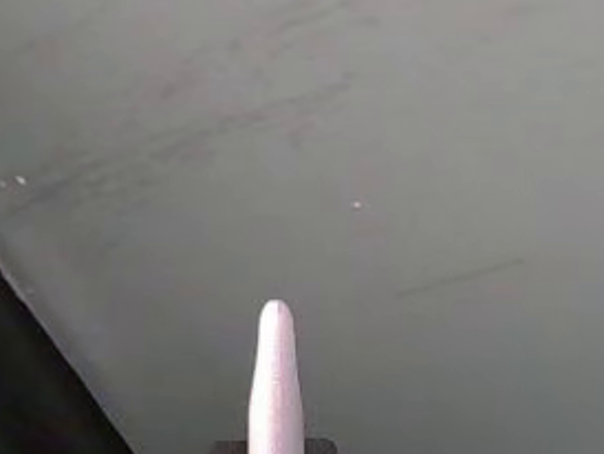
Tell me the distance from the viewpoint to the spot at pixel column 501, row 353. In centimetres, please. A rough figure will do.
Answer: ~76 centimetres
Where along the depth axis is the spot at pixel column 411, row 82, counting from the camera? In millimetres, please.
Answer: ~660 millimetres
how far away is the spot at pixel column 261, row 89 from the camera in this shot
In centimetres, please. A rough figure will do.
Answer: ~70 centimetres
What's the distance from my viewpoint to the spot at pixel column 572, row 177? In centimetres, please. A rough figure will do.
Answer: ~66 centimetres
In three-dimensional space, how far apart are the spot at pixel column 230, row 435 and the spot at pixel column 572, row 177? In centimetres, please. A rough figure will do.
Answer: ~47 centimetres
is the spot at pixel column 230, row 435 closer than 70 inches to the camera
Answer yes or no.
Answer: yes
